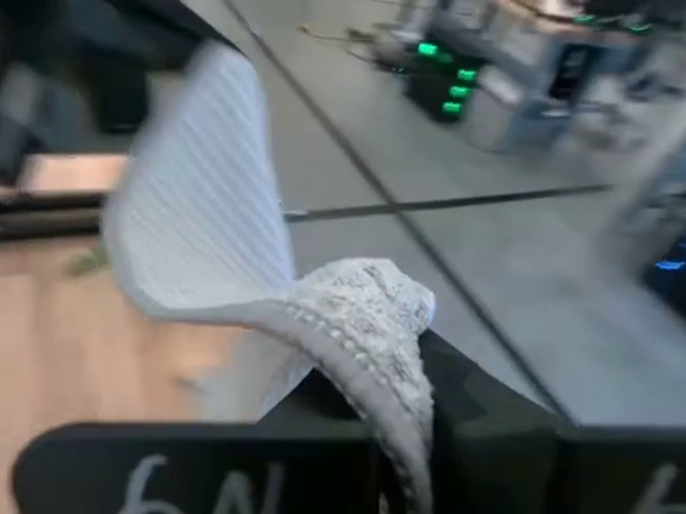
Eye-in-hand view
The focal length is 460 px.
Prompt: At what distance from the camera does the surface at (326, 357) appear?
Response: 0.08 m.

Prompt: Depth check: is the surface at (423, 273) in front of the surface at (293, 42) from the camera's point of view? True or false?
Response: True.

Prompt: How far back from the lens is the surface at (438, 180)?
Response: 2.76 m.

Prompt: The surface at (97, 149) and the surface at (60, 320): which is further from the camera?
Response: The surface at (97, 149).

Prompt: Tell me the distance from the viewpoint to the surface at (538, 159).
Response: 3.38 m.

